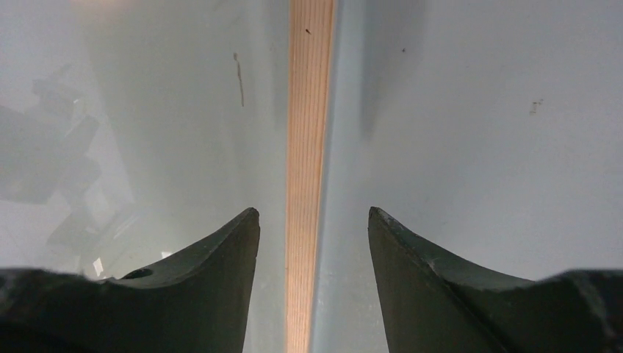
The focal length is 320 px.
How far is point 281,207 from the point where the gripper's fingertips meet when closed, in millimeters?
44

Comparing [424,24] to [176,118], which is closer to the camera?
[424,24]

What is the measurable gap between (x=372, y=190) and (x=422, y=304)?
0.103 metres

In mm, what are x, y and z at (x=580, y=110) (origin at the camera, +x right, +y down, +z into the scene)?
(122, -31, 143)

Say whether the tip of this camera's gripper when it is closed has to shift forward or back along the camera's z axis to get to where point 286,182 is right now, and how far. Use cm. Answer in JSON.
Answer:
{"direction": "forward", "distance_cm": 3.1}

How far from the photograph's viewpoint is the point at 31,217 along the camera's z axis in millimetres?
219

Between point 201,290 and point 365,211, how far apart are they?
122 millimetres

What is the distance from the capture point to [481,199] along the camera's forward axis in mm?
170

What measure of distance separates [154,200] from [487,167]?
19.4cm

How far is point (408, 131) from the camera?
6.22 inches

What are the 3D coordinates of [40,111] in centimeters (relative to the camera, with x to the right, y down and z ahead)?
(-15.7, -3.8, 17.9)

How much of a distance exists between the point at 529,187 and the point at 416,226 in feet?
0.200

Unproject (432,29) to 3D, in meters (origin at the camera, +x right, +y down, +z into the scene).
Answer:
(0.051, -0.064, 0.136)

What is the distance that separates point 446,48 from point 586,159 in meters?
0.090

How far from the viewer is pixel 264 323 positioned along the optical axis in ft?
0.786

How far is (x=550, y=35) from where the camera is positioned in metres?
0.131

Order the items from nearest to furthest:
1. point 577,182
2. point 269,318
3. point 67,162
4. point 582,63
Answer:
point 582,63 < point 577,182 < point 67,162 < point 269,318

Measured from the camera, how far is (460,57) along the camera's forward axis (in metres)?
0.140

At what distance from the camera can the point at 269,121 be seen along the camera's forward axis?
0.165 m

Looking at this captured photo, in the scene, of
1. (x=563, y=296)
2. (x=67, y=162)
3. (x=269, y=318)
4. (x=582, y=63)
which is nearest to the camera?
(x=563, y=296)

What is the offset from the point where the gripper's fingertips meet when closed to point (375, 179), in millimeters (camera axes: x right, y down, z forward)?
(34, -16, 23)

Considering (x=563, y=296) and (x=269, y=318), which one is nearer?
(x=563, y=296)

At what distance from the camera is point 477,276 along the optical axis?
6.9 centimetres

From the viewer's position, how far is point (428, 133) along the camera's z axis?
0.157m

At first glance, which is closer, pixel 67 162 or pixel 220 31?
pixel 220 31

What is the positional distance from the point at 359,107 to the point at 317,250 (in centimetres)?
9.3

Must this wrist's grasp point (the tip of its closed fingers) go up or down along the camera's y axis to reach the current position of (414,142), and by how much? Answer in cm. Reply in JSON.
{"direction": "up", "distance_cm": 3.5}
